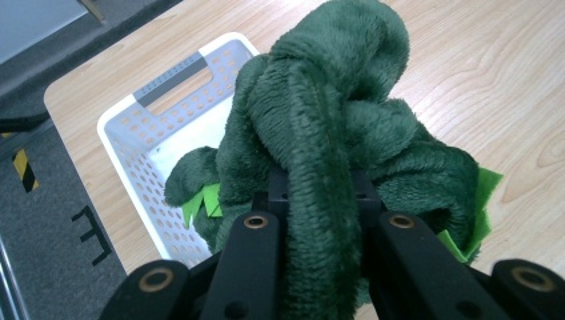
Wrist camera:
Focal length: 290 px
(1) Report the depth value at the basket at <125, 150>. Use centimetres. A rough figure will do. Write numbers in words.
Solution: thirty centimetres
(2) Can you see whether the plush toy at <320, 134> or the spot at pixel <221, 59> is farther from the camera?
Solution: the spot at pixel <221, 59>
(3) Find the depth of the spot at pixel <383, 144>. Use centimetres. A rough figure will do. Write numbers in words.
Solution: ten centimetres
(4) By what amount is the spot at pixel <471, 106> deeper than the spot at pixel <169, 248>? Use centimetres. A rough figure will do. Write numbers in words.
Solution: eight centimetres
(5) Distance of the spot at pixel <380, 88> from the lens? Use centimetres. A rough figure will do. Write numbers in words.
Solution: twelve centimetres
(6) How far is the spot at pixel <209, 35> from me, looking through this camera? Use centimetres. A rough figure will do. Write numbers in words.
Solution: forty centimetres
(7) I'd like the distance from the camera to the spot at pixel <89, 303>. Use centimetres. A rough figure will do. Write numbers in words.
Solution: eighty-eight centimetres
